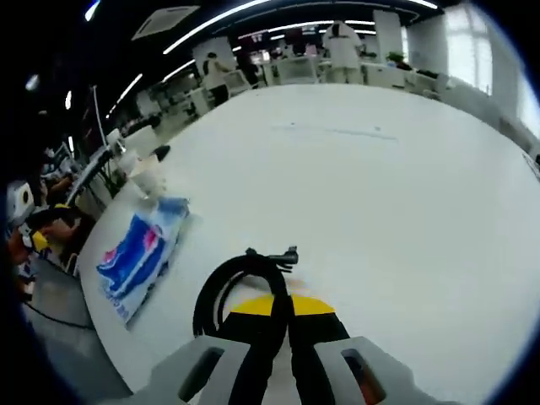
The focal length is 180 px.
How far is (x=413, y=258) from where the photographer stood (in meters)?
0.144

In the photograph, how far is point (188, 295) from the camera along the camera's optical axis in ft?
0.554

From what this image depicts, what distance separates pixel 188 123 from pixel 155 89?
1.777m

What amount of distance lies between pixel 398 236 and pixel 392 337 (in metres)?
0.109

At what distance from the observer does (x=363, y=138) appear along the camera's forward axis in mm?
305

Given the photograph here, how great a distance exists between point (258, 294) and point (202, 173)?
0.268 m

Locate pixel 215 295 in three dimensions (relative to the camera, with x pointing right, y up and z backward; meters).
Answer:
(-0.057, -0.078, -0.144)

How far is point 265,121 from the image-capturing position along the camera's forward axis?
450mm

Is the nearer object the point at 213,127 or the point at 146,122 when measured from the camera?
the point at 213,127

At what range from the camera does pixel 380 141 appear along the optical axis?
289 mm

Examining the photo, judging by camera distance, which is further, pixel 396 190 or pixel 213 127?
pixel 213 127

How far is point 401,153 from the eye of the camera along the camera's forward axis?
0.255 m

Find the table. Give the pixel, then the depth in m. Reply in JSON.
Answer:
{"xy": [406, 195], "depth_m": 0.197}

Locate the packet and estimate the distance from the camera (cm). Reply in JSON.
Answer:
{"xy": [135, 256], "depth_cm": 19.9}

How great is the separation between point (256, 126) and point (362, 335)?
476mm

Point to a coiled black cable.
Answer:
[232,286]

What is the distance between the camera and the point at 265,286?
0.537 ft

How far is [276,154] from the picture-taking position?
316 millimetres

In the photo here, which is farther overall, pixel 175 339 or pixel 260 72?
pixel 260 72

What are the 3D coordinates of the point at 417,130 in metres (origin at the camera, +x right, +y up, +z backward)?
(0.342, 0.197, -0.304)
